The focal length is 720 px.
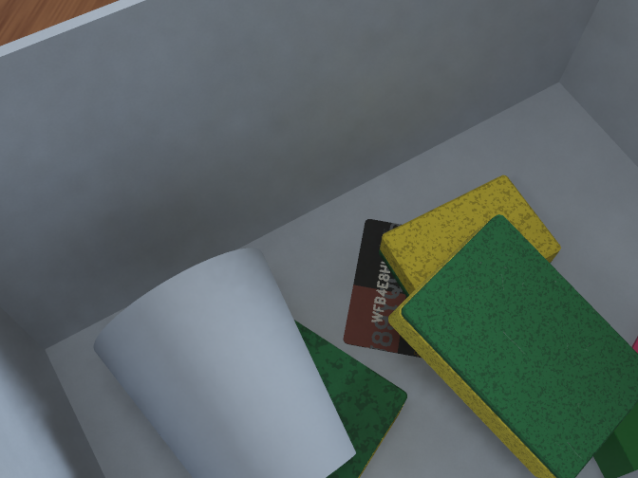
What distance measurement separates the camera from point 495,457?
396 mm

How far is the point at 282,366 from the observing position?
0.31 meters

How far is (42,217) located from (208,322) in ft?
0.29

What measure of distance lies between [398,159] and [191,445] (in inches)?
9.65

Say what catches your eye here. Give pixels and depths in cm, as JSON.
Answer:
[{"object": "cup", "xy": [226, 374], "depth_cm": 29.9}, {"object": "sponge", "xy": [524, 350], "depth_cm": 33.4}]

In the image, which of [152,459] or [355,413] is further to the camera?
[152,459]

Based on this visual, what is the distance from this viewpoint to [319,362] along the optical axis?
0.38 metres

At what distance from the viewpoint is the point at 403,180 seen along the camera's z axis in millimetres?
477

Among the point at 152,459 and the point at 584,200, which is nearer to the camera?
the point at 152,459

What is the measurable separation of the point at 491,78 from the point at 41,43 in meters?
0.29

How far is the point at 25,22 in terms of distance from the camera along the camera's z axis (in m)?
0.54

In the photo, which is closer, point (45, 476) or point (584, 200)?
point (45, 476)

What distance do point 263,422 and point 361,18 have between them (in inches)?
7.29

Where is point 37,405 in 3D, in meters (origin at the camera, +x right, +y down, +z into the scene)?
(-0.124, 0.074, 0.323)

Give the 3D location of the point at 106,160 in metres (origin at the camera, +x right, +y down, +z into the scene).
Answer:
(-0.091, -0.034, 0.314)

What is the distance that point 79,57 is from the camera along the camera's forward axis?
0.26m

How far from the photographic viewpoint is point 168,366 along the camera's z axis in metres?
0.30

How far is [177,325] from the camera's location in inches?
11.85
